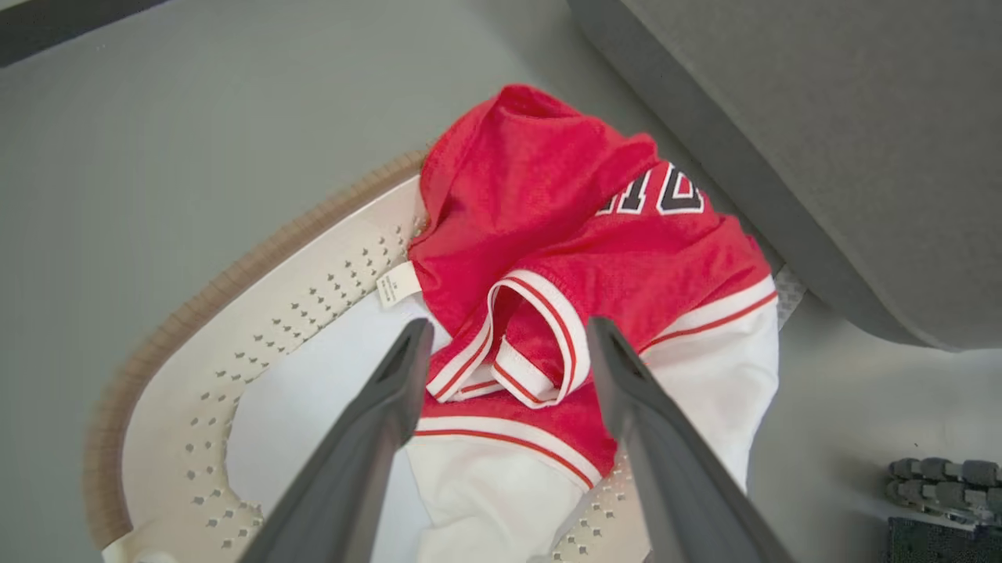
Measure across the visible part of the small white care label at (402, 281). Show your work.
Real span ≈ 2.8 cm
Opposite edges: (379, 293), (415, 275)
Span in pixels = sqrt((415 - 379)^2 + (293 - 275)^2) = 40 px
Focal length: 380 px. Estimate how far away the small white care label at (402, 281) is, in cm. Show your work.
Depth = focal length * real span / span in pixels = 380 * 2.8 / 40 = 26.6 cm
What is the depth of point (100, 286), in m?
0.28
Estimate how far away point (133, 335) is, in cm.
27.8
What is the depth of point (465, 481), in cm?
23.3
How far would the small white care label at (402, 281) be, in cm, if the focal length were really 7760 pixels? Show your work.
Depth = focal length * real span / span in pixels = 7760 * 2.8 / 40 = 543.2 cm
